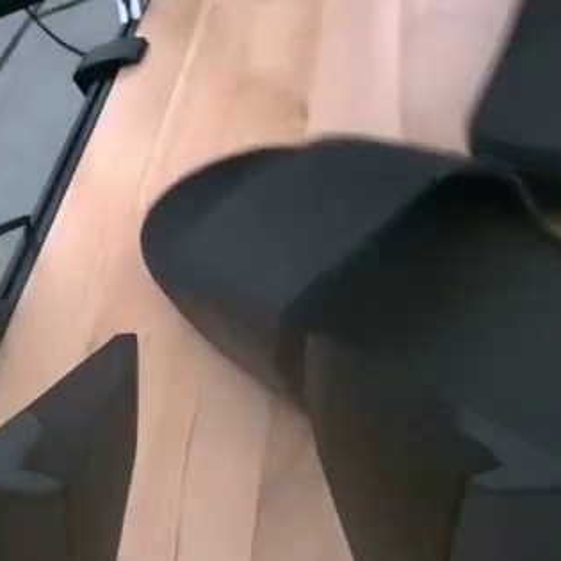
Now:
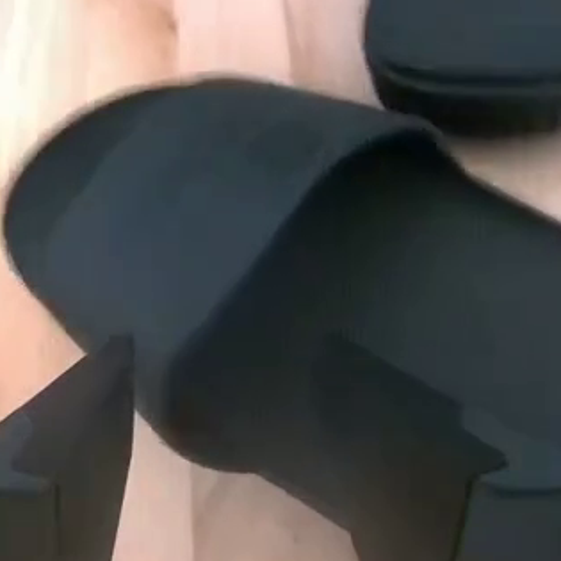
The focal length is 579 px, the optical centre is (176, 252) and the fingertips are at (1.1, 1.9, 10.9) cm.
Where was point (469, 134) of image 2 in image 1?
[558, 205]
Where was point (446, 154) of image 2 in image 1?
[521, 198]
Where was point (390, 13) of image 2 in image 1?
[496, 106]
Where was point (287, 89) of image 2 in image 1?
[393, 147]
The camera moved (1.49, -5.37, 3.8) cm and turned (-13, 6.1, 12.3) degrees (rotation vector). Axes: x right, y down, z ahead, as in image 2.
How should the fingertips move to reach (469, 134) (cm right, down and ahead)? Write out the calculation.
Match in image 1: (558, 205)
Lens distortion: small
Corrected for the turn = (558, 205) rotated by (13, -6.1, -12.3) degrees = (462, 0)
Disparity in y = 0 - 134 = -134 px
Pixels from centre = 0 - 252 = -252 px
Depth = (focal length · move down - pixels from centre · move ahead) / disparity = (579 · (-5.37) - (-252) · 3.8) / (-134) = (-3109.23 - (-957.6)) / (-134) = -2151.63 / (-134) = 16.1 cm
Right of the camera = (x - centre x) · depth / focal length = (469 - 176) · 16.1 / 579 = 8.1 cm
Down from the camera = (y - centre y) · depth / focal length = (134 - 252) · 16.1 / 579 = -3.3 cm
Offset = (right, down, depth) - fingertips = (8.1, -3.3, 16.1) - (1.1, 1.9, 10.9) = (7.0, -5.2, 5.2) cm
Is that point where the fingertips would close? no
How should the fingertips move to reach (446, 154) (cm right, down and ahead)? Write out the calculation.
Match in image 1: (521, 198)
Lens distortion: small
Corrected for the turn = (521, 198) rotated by (13, -6.1, -12.3) degrees = (427, 0)
Disparity in y = 0 - 154 = -154 px
Pixels from centre = 0 - 252 = -252 px
Depth = (focal length · move down - pixels from centre · move ahead) / disparity = (579 · (-5.37) - (-252) · 3.8) / (-154) = (-3109.23 - (-957.6)) / (-154) = -2151.63 / (-154) = 14.0 cm
Right of the camera = (x - centre x) · depth / focal length = (446 - 176) · 14.0 / 579 = 6.5 cm
Down from the camera = (y - centre y) · depth / focal length = (154 - 252) · 14.0 / 579 = -2.4 cm
Offset = (right, down, depth) - fingertips = (6.5, -2.4, 14.0) - (1.1, 1.9, 10.9) = (5.4, -4.3, 3.1) cm
Is that point where the fingertips would close? no
